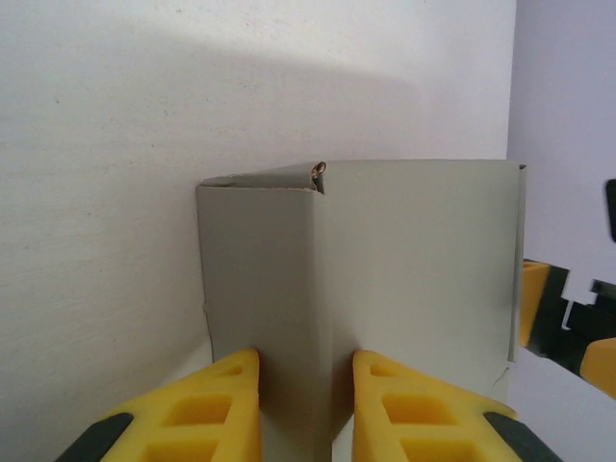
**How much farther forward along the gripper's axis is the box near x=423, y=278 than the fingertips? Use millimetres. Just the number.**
22

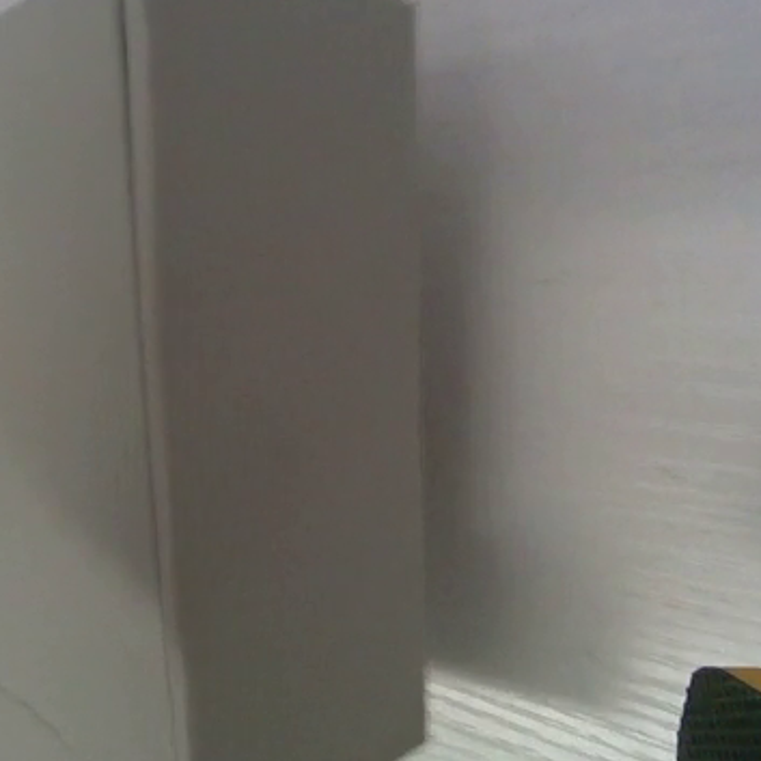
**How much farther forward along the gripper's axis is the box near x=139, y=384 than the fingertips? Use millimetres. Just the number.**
10

